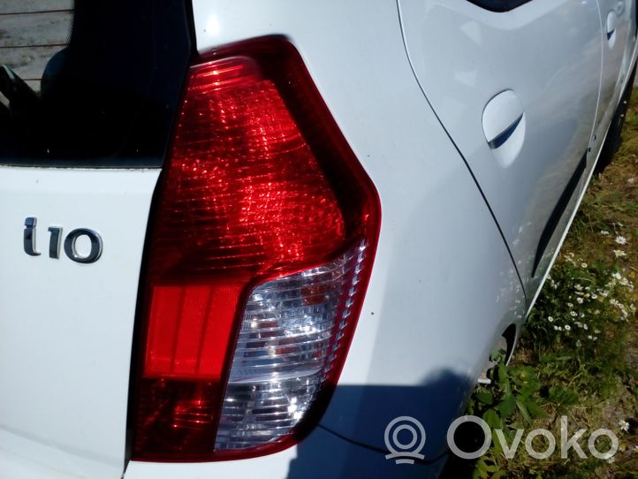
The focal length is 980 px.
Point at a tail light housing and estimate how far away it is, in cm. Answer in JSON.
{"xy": [248, 263], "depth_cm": 98.7}
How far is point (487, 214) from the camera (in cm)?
114.0
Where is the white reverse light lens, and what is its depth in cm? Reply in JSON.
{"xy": [287, 349], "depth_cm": 100.7}
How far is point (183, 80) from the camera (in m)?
0.965
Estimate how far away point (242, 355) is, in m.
1.002
